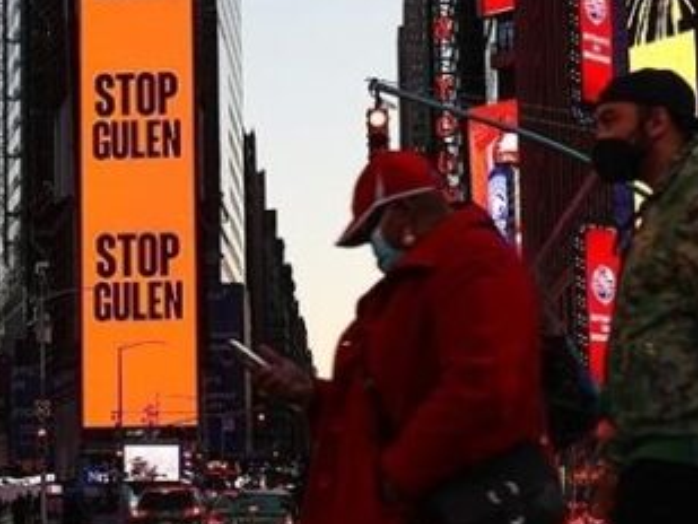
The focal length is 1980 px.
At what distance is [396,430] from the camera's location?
185 inches

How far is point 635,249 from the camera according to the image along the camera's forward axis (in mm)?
5110

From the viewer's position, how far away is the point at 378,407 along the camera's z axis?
4730 millimetres

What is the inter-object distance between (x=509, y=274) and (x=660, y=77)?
844 mm

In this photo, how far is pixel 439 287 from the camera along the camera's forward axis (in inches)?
182

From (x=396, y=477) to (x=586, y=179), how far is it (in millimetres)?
71380

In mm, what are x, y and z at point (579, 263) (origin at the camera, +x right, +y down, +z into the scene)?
(7553, 40, 66583)

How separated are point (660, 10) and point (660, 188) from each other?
47.2m

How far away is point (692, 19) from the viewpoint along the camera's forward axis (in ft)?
162

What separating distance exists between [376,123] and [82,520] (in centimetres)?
5427

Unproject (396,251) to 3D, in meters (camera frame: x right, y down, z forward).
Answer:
(0.12, -0.03, 5.06)

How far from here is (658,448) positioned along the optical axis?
481cm

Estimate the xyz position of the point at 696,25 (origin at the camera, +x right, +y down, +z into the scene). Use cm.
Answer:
(769, -525, 4520)

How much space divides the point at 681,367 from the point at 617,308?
1.18 feet

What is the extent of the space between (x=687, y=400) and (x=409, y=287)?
2.34 ft

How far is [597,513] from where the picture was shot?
16.9 ft

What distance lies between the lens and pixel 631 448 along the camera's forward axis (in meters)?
4.91

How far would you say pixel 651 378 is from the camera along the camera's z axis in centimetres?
488
